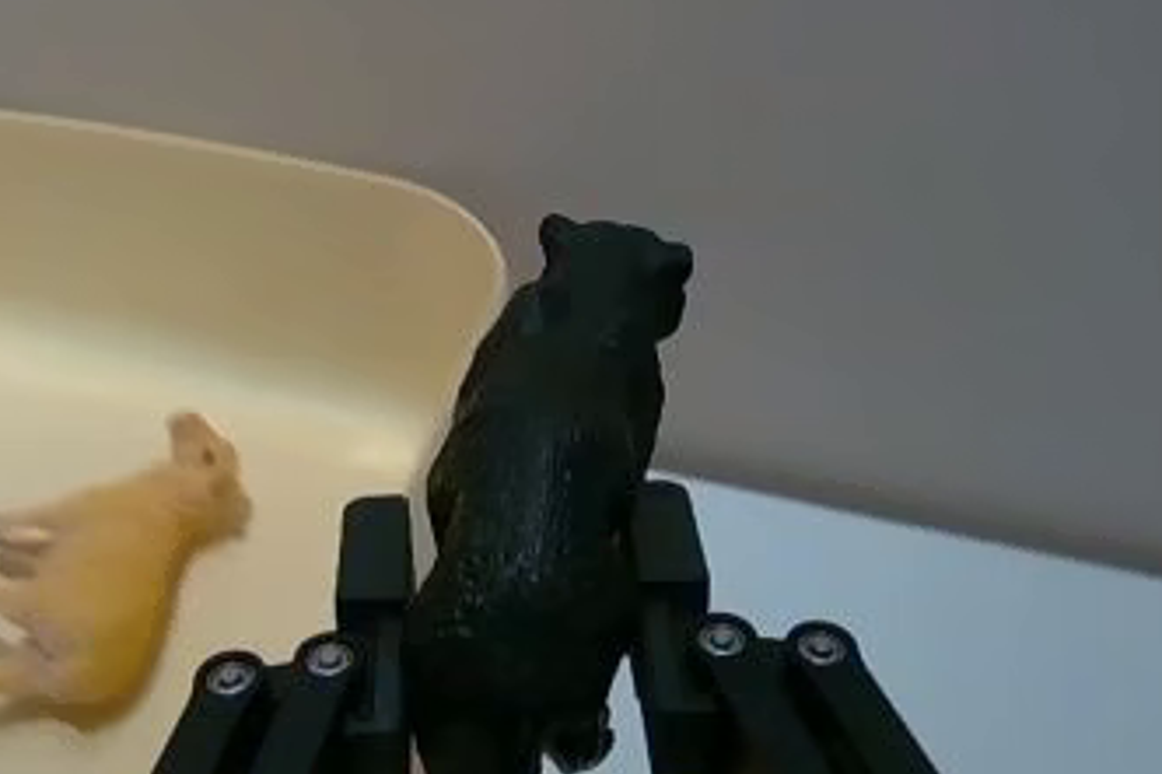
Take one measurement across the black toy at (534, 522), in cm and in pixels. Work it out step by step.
Real size: about 2.5 cm
Opposite edges: (425, 506), (632, 538)
Size in the image = sqrt((632 - 425)^2 + (538 - 506)^2) = 209 px
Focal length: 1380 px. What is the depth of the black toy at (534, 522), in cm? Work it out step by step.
Distance = focal length * real size / size in the image = 1380 * 2.5 / 209 = 16.5 cm
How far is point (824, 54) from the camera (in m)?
0.327
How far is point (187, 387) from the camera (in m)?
0.425
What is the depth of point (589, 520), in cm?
15.5
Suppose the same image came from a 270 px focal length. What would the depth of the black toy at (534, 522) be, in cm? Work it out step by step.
Distance = focal length * real size / size in the image = 270 * 2.5 / 209 = 3.2 cm
